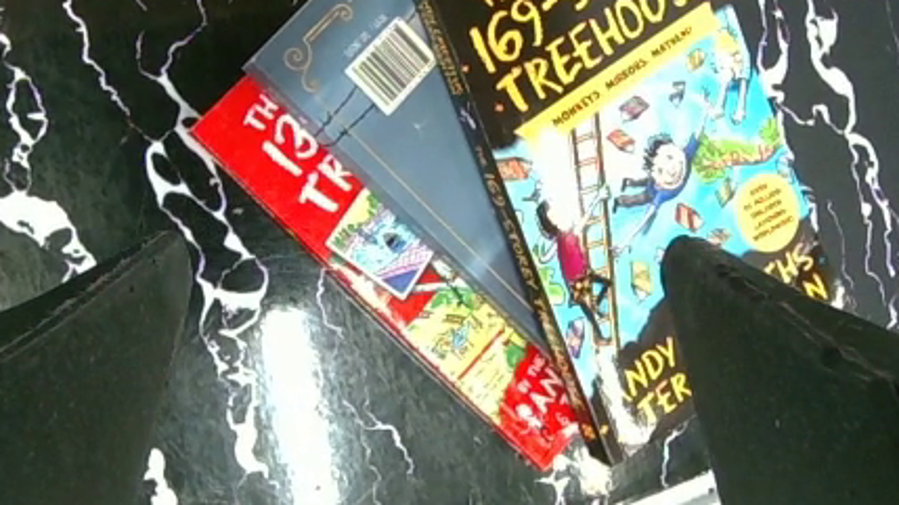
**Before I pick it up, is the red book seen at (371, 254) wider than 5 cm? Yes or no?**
no

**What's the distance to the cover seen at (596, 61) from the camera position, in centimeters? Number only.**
31.5

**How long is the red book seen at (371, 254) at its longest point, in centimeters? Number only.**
19.7

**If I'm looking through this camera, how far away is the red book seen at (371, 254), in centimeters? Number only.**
31.1

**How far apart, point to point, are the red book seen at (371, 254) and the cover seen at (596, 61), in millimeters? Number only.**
113

